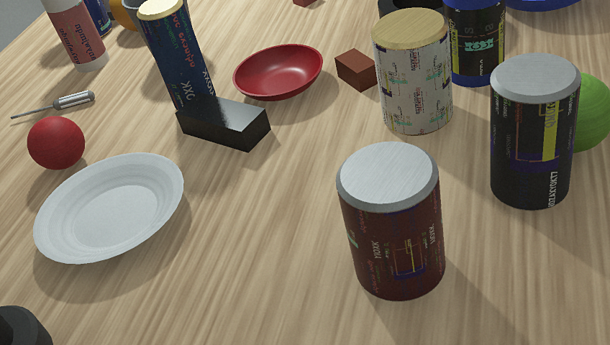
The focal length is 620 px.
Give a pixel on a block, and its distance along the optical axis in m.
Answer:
(224, 121), 0.671 m

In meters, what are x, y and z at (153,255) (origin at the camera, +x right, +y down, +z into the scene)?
(-0.143, 0.078, 0.583)

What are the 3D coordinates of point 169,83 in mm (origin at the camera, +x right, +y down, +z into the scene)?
(-159, -104, 723)

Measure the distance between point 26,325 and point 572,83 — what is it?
1.535 feet

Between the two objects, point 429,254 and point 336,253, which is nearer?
point 429,254

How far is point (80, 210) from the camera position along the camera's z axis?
2.125ft

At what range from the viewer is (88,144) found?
2.448 feet

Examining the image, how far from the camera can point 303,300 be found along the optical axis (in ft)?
1.672

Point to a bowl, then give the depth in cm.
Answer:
(278, 72), 77.4 cm

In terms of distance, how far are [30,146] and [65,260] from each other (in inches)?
6.90

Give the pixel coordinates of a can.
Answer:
(413, 70)

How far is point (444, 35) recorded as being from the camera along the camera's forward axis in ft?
1.875

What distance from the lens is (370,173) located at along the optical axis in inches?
17.48

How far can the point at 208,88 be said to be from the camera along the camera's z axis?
740mm

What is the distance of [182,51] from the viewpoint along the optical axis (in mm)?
694

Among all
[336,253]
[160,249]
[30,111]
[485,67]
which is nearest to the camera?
[336,253]

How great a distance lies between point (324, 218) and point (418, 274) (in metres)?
0.132

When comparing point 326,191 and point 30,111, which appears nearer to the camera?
point 326,191

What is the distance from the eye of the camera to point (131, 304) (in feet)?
1.782

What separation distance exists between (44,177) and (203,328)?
0.323 meters
